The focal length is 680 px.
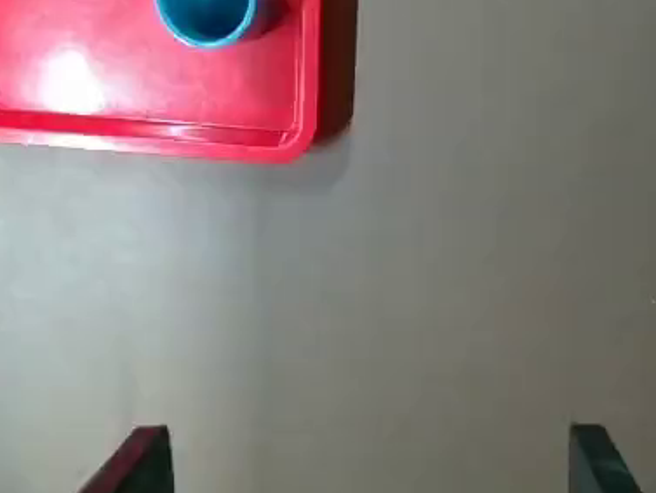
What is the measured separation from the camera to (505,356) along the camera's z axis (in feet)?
1.935

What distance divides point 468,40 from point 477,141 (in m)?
0.082

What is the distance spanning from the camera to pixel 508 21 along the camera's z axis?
505mm

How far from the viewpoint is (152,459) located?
0.449 ft

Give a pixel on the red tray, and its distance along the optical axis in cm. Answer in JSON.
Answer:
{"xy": [44, 79], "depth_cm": 60.8}

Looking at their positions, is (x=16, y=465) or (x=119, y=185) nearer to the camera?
(x=119, y=185)

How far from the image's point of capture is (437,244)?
0.573 meters

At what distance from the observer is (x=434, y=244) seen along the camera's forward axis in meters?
0.574

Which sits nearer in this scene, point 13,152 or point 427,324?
point 427,324

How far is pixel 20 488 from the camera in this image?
29.52 inches

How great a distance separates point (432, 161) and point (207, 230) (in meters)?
0.210

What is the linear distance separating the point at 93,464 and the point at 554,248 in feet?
1.647

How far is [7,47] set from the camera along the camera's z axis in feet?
1.990

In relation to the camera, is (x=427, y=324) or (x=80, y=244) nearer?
(x=427, y=324)

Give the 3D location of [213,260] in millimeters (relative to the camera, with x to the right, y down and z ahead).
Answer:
(-101, 11, 625)

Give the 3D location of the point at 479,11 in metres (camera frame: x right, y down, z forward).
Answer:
(0.119, -0.185, 0.508)

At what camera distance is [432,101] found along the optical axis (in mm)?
538

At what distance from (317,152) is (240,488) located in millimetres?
345
